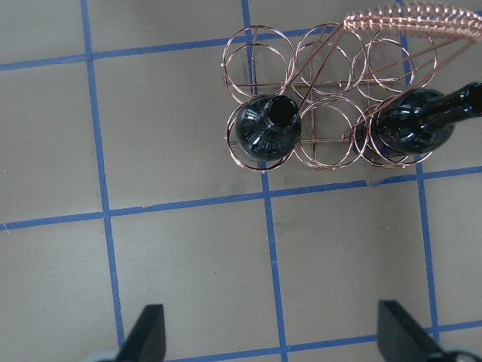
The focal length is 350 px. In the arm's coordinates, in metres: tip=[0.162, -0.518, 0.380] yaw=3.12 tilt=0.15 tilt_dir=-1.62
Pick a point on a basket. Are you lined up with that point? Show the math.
Basket: pixel (331, 68)
Going straight down, the gripper lands at: (251, 234)
Offset right in the picture ≈ 0.126 m
Offset up in the picture ≈ 0.249 m
Picture right, in the arm's axes = (cos(yaw), sin(yaw)) = (cos(3.12), sin(3.12)) = (-1.000, 0.022)
Picture up, in the arm's axes = (-sin(yaw), cos(yaw)) = (-0.022, -1.000)
Move = offset right · picture right + offset up · picture up = 0.126 · (-1.000, 0.022) + 0.249 · (-0.022, -1.000) = (-0.131, -0.246) m
New position = tip + move = (0.162, -0.518) + (-0.131, -0.246) = (0.031, -0.764) m
Length of the move = √((-0.131)² + (-0.246)²) = 0.279 m
Lined up (within 0.02 m)? 0.279 ≥ 0.02, so no
